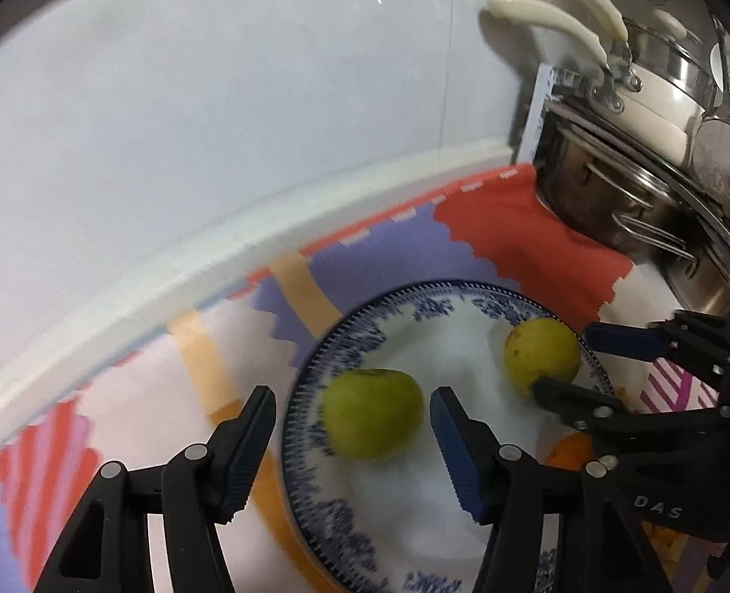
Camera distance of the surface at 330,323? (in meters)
around 0.216 m
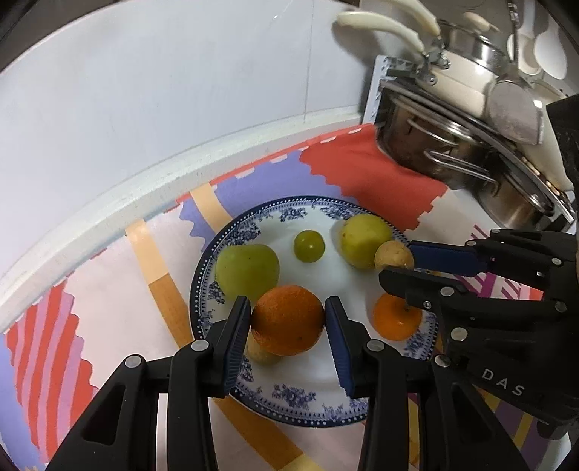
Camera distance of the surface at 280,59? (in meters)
around 0.219 m
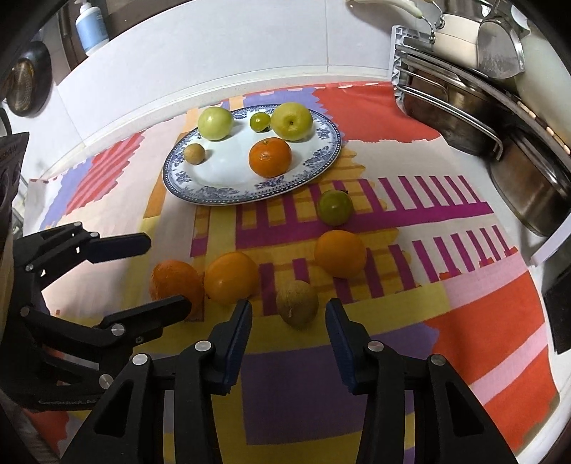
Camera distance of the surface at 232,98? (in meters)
around 0.333 m
